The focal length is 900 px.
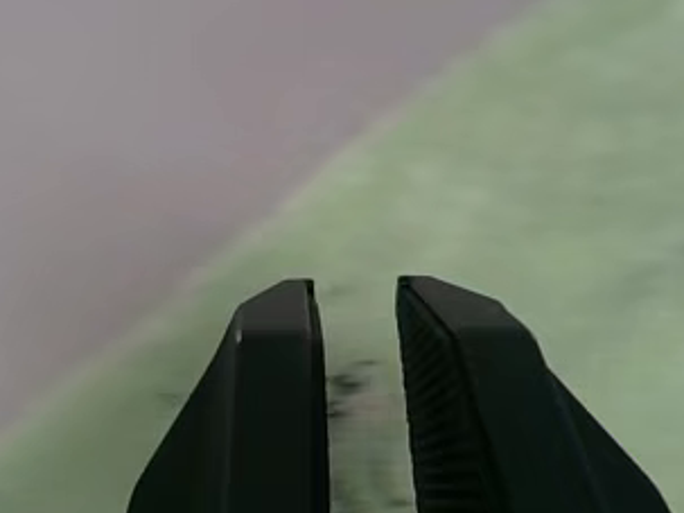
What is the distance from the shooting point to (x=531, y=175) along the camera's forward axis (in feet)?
0.711

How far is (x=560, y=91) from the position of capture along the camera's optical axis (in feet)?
0.782

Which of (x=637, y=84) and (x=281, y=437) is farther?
(x=637, y=84)

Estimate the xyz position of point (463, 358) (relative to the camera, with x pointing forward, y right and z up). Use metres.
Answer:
(0.076, 0.010, -0.009)

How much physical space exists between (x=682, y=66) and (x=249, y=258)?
0.134m

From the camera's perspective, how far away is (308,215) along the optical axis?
0.665 feet

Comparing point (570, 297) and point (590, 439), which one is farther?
point (570, 297)

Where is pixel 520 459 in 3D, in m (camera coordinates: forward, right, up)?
(0.068, 0.013, -0.015)

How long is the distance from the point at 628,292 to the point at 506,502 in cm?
14.2

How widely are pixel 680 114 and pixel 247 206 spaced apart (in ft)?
0.379

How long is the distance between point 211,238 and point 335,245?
0.092ft

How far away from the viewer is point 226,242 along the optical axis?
19.8 cm

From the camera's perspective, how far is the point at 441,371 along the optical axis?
8.1cm

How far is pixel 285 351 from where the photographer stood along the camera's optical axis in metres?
0.078

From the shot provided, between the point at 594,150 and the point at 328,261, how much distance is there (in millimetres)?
77

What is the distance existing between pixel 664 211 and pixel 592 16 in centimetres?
7.3

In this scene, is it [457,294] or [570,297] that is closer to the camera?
[457,294]

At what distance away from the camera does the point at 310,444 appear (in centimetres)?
6.9

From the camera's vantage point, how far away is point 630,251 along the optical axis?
20.5 cm

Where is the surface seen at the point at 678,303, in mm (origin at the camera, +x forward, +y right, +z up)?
(198, 72, -10)

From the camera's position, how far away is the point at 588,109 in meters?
0.234
